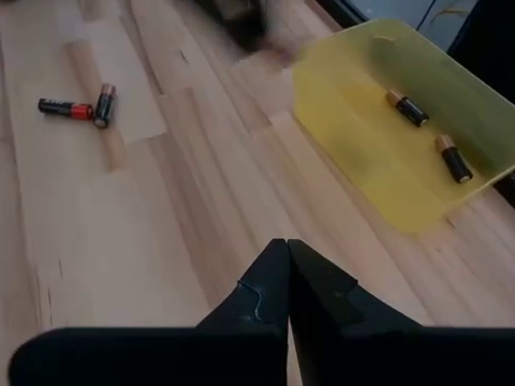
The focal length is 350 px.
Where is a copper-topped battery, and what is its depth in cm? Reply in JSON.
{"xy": [399, 101], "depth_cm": 34.9}
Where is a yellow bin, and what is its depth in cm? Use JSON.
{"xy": [374, 58], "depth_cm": 35.9}
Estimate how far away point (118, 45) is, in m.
0.397
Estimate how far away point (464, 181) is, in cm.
30.9
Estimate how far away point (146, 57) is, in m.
0.388
